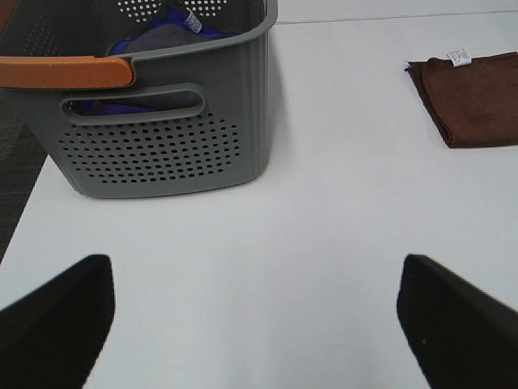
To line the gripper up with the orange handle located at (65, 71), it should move 6 inches left and 2 inches up.
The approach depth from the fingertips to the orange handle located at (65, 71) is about 8 inches.
